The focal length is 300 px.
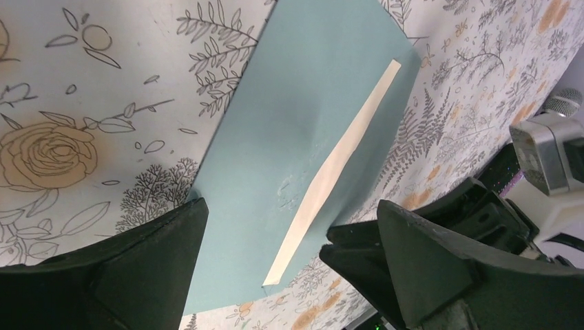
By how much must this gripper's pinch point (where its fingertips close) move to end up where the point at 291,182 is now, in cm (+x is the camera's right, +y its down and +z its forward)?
(0.1, -0.9, 4.2)

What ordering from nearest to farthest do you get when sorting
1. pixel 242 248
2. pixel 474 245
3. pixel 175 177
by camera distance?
pixel 474 245, pixel 175 177, pixel 242 248

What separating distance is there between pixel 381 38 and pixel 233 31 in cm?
9.7

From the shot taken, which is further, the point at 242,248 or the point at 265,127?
the point at 242,248

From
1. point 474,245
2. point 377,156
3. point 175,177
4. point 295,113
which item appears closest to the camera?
point 474,245

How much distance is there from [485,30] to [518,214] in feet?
0.53

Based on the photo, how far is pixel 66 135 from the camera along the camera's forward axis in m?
0.10

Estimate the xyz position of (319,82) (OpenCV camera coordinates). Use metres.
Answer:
(0.014, -0.047, 0.161)

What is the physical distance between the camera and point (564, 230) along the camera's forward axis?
16.7cm

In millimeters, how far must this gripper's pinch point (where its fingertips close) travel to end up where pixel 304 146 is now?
46

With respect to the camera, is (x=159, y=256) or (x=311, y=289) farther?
(x=311, y=289)

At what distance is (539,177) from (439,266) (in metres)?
0.14

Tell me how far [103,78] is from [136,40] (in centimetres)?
1.7

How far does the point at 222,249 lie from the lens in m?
0.18

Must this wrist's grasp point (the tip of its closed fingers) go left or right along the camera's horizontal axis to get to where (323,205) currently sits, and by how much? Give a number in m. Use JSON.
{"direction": "right", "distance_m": 0.025}

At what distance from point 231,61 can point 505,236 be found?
6.67 inches

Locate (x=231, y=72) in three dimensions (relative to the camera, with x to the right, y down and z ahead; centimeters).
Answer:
(-2.7, -4.1, 12.7)

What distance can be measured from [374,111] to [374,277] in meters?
0.12

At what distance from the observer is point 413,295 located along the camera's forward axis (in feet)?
0.34

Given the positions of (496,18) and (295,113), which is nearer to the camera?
(295,113)

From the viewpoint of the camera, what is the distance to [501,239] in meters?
0.16

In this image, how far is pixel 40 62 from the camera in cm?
8.8

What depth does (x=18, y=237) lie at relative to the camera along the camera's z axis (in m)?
0.11

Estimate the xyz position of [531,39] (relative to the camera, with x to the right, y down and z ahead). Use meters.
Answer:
(0.265, -0.143, 0.326)

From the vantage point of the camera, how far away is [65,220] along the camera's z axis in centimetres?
11.5

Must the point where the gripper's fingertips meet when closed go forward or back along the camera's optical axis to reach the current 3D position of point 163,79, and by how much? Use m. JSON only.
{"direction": "back", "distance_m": 0.038}

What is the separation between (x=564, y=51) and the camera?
1.413 ft
